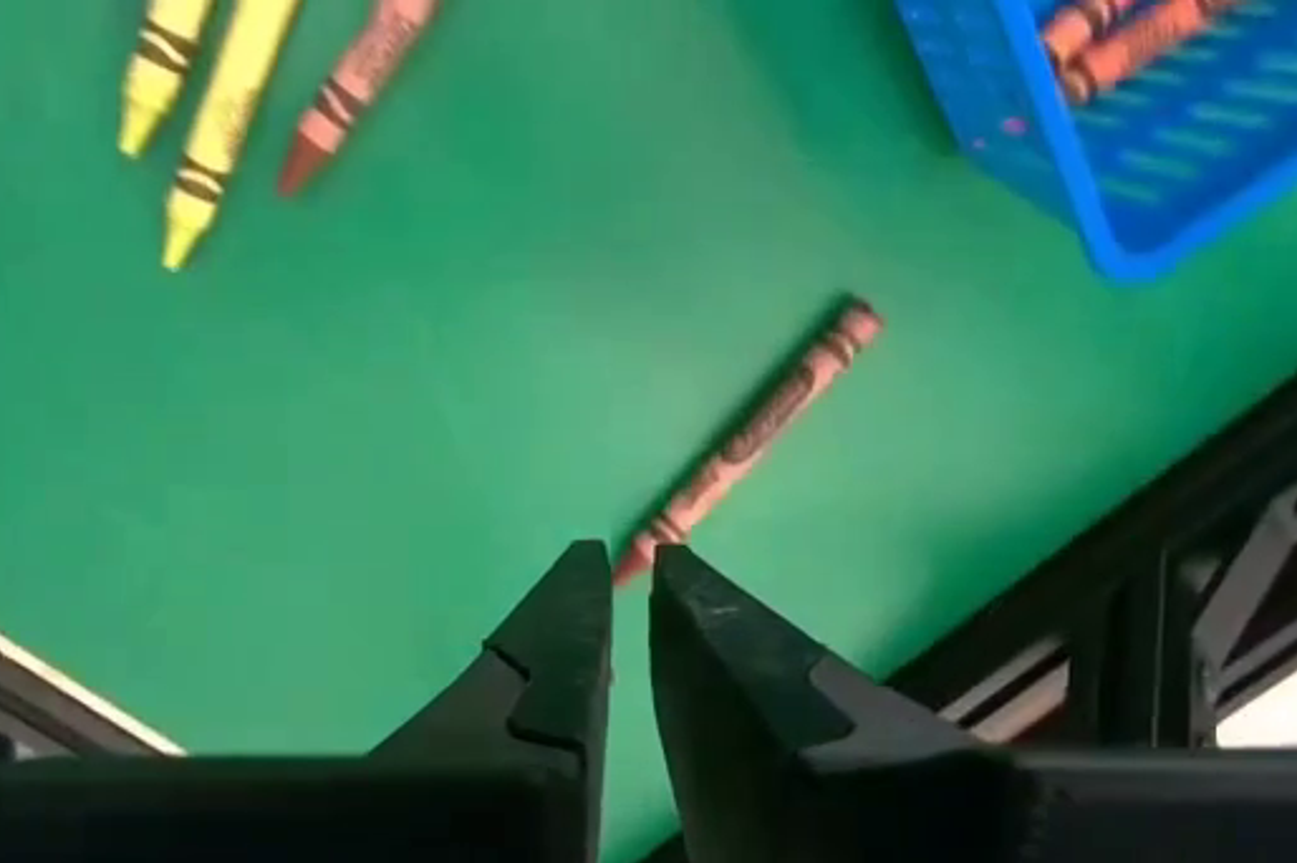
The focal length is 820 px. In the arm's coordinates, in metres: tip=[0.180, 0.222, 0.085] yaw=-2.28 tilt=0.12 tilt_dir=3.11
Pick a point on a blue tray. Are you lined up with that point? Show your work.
Blue tray: pixel (1177, 203)
Where the gripper would land: (580, 358)
Offset right in the picture: about 0.097 m
Offset up in the picture: about 0.041 m
Picture right, in the arm's axes = (cos(yaw), sin(yaw)) = (cos(-2.28), sin(-2.28)) = (-0.651, -0.759)
Picture up, in the arm's axes = (-sin(yaw), cos(yaw)) = (0.759, -0.651)
Move = offset right * picture right + offset up * picture up = 0.097 * (-0.651, -0.759) + 0.041 * (0.759, -0.651) = (-0.032, -0.100) m
New position = tip + move = (0.180, 0.222) + (-0.032, -0.100) = (0.148, 0.122) m
Distance to move = sqrt((-0.032)^2 + (-0.100)^2) = 0.105 m
Lined up (within 0.02 m)? 0.105 >= 0.02, so no
